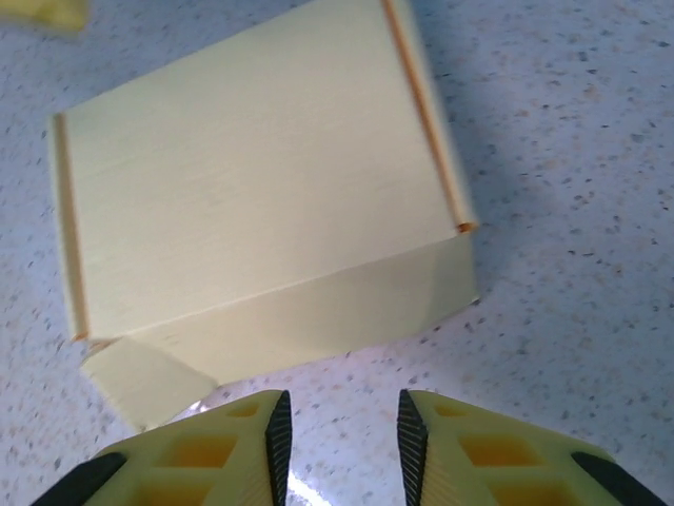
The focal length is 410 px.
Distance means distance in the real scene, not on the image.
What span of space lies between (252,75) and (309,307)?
8.9cm

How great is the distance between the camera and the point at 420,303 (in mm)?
153

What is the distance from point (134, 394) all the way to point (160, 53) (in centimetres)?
17.5

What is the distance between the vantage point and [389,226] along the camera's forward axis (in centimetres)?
13.1

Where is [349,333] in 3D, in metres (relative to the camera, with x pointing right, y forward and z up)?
(0.004, 0.163, -0.030)

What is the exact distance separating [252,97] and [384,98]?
5.0cm

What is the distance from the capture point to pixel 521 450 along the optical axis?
0.065 m

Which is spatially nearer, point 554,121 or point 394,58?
point 394,58

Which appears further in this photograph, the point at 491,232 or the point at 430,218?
the point at 491,232

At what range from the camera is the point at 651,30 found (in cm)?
16.2

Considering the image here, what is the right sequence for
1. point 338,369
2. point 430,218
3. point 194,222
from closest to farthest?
1. point 430,218
2. point 194,222
3. point 338,369

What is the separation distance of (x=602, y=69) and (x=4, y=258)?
307mm

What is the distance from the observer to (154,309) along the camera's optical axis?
0.148 metres

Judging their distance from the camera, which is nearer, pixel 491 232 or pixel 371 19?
pixel 371 19

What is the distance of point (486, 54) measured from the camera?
17.6cm

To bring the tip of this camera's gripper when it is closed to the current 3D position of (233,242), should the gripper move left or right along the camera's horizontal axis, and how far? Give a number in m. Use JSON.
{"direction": "left", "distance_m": 0.038}

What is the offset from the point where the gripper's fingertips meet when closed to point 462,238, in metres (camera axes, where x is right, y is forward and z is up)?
(0.037, 0.035, 0.040)

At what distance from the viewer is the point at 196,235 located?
0.148m

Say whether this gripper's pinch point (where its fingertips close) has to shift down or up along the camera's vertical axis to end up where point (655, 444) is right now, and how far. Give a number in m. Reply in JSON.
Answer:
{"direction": "down", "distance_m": 0.030}

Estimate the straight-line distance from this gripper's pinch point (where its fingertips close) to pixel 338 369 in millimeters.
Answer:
80

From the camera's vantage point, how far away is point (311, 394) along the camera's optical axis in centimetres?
17.3

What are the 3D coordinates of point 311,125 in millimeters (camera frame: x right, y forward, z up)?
(-10, 144, 46)

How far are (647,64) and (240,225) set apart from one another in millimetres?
169

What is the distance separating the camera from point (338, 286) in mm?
139

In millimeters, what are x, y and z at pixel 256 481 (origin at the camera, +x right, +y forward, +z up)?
(-12, 62, -34)

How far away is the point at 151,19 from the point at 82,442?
223 mm

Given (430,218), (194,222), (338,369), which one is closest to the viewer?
(430,218)
